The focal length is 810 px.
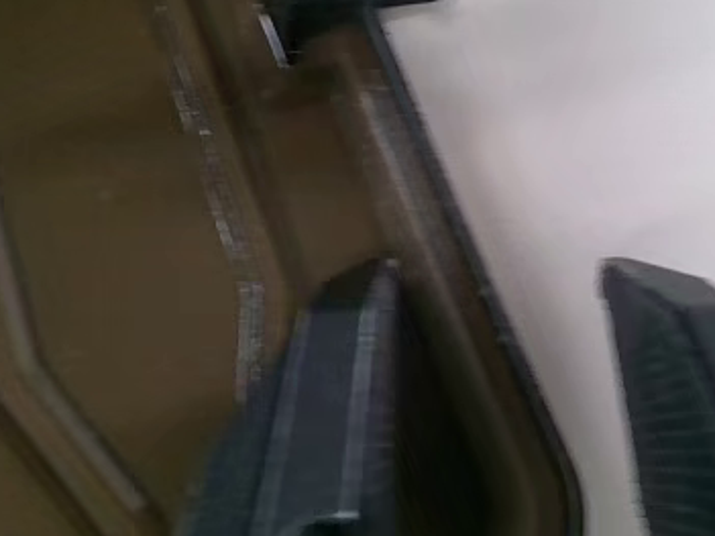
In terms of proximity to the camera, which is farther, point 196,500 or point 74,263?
point 74,263

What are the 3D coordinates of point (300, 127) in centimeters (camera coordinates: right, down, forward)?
(-0.8, -1.9, 11.0)

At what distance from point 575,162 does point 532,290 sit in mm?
21

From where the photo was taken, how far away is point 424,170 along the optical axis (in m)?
0.104

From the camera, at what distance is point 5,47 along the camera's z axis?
0.110 meters

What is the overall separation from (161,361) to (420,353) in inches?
1.18

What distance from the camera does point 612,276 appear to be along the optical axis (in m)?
0.092

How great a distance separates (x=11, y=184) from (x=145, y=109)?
2.1 cm

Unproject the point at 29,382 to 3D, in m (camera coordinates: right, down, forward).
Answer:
(-0.037, 0.013, 0.092)

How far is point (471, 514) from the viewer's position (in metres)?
0.089

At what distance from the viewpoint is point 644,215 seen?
0.116 m

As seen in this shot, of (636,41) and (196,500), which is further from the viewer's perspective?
(636,41)

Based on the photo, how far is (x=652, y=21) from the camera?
12.7 cm

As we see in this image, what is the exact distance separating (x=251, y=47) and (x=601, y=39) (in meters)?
0.055

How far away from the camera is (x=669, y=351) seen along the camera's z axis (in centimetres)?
7.5

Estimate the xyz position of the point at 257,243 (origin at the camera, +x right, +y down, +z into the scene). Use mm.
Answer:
(-13, -3, 105)

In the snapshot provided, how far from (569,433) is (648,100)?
2.08 inches

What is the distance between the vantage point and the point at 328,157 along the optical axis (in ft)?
0.356

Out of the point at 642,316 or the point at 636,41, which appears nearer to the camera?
the point at 642,316

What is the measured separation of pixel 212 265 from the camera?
10.1 centimetres
